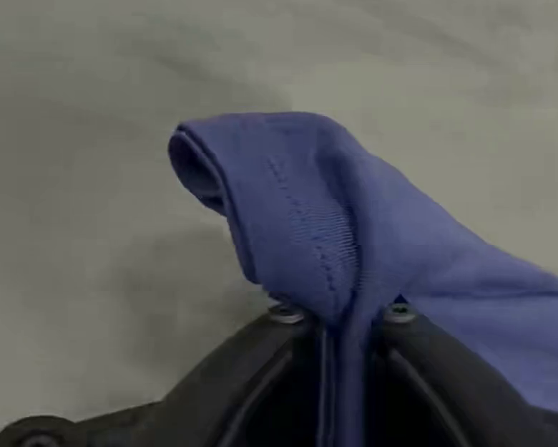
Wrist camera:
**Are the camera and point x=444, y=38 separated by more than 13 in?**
no

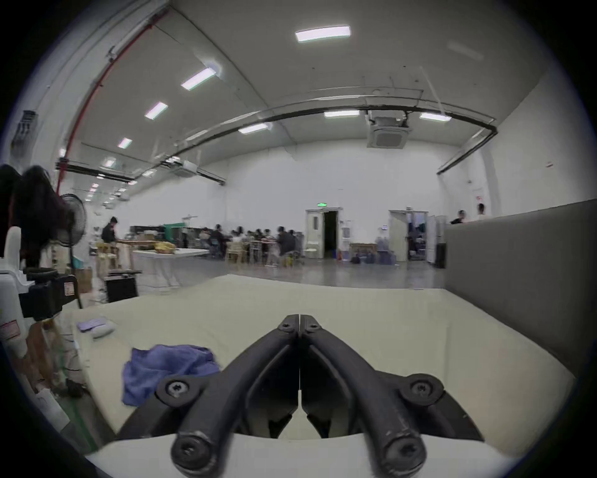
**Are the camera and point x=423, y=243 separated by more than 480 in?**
no

